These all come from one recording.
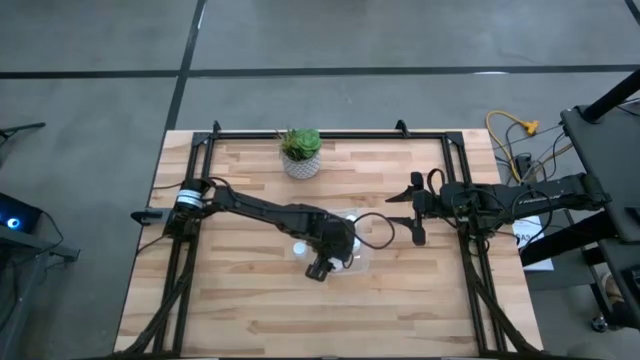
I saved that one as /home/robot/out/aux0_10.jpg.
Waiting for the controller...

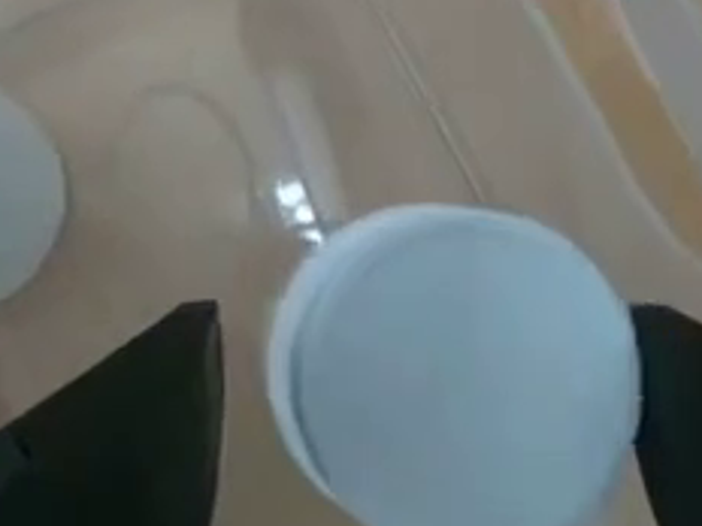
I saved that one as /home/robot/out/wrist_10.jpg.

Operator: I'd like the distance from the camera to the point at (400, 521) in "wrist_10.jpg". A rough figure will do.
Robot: 96 mm
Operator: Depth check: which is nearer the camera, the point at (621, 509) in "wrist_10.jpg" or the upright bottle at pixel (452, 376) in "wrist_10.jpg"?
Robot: the upright bottle at pixel (452, 376) in "wrist_10.jpg"
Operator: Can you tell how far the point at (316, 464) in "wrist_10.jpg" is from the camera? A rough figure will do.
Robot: 96 mm
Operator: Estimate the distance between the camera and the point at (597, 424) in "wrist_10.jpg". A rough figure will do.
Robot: 98 mm
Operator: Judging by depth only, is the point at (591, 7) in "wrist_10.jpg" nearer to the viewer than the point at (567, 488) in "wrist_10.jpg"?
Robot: nope
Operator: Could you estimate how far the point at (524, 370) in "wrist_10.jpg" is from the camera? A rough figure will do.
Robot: 98 mm
